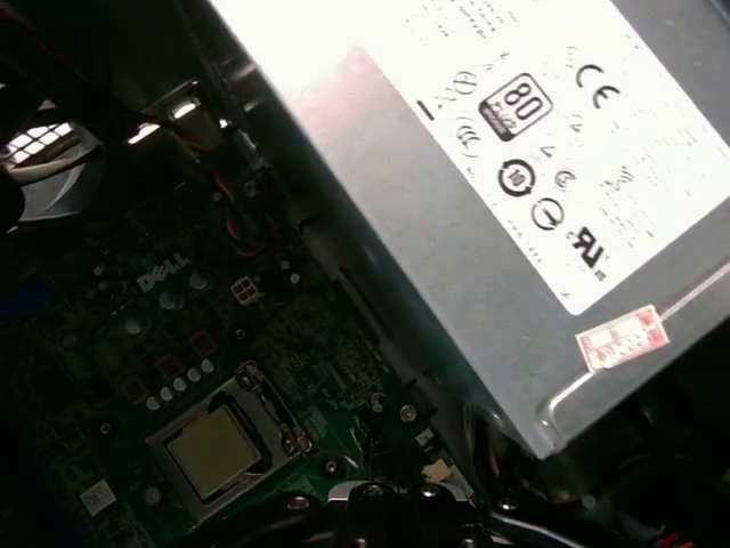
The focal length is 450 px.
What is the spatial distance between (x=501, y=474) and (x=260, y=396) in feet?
0.38

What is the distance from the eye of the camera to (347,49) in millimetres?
80

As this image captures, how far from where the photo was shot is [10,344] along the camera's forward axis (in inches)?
8.25

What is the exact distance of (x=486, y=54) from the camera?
8.1 cm

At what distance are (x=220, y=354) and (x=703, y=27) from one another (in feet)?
0.66

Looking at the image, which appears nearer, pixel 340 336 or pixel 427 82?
pixel 427 82

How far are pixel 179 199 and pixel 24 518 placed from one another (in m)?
0.15

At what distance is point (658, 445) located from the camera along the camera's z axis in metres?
0.21

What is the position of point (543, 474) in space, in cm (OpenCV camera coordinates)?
(8.7, 9.5, 21.9)

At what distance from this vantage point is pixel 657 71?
81 mm

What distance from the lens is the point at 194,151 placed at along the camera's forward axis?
19.6 centimetres

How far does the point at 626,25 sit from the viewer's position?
0.08 m

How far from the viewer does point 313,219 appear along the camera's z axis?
0.22 meters

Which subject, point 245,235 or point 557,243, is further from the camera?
point 245,235

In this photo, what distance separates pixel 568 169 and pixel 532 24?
0.03 m

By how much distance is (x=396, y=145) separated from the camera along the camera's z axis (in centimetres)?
7.9

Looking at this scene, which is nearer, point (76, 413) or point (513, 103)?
point (513, 103)

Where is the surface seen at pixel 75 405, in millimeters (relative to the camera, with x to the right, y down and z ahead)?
(-135, 59, 208)

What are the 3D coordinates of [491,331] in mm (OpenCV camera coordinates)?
(21, 9, 76)

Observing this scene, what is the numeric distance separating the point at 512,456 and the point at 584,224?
0.15m

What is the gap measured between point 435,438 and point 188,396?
0.12 meters
